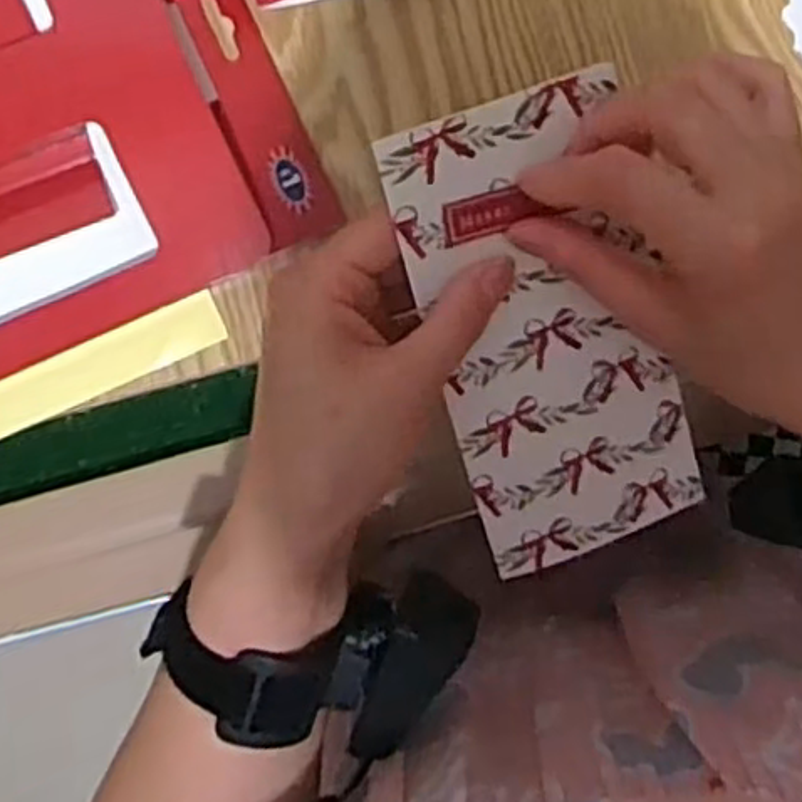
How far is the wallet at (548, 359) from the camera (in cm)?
34.3
